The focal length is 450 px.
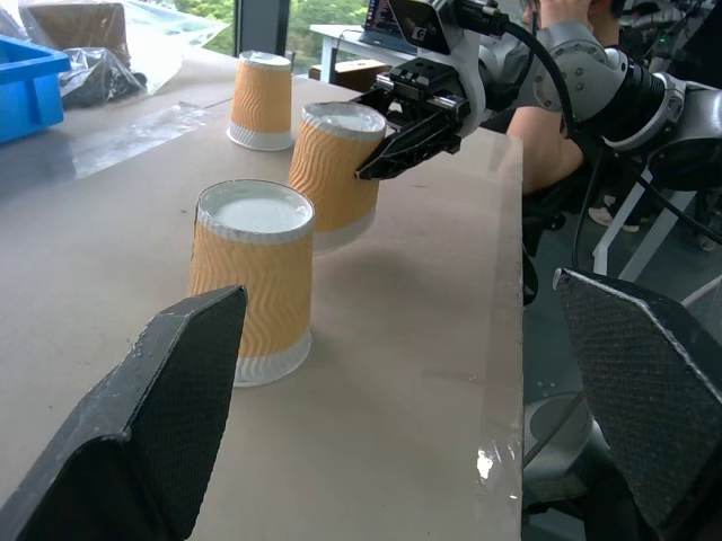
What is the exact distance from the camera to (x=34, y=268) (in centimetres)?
26.5

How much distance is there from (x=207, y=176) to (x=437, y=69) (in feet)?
0.750

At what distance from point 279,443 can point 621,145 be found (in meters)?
0.342

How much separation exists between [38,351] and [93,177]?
207 millimetres

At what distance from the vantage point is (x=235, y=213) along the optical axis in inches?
8.30

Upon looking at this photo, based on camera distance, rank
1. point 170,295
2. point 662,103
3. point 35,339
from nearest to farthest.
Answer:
1. point 35,339
2. point 170,295
3. point 662,103

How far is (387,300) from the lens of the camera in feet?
1.002

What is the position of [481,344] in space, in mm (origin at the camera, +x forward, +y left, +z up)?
(287, -78, -46)

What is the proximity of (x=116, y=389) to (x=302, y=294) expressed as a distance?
0.176 metres

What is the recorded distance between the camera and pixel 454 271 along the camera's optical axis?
13.85 inches

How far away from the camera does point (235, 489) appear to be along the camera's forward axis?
180mm

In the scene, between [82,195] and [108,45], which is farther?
[108,45]

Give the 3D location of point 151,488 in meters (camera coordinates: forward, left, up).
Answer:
(0.060, 0.028, -0.029)

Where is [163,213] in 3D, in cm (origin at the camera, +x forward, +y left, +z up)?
(34.5, 15.3, 4.7)

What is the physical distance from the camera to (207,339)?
0.078m

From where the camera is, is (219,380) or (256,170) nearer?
(219,380)

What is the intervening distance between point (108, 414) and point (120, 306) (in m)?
0.221

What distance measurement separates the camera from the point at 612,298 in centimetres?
7.6

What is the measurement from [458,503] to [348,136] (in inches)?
8.06

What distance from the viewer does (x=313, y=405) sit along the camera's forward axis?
0.726ft

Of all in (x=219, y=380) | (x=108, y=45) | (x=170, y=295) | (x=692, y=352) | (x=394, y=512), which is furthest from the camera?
(x=108, y=45)

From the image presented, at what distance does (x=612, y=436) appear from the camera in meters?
0.080

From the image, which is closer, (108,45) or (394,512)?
(394,512)
